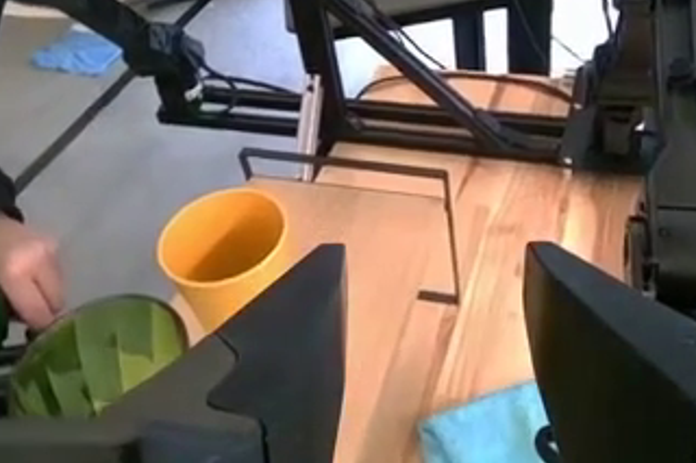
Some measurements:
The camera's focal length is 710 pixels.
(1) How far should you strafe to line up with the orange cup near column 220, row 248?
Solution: left by 12.0 centimeters
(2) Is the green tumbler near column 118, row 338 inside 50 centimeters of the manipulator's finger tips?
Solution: yes
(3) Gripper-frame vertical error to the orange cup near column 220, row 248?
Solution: down by 18.0 centimeters
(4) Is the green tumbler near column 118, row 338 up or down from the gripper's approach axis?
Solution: down
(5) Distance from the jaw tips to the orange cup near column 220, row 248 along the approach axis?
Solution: roughly 34.6 centimeters
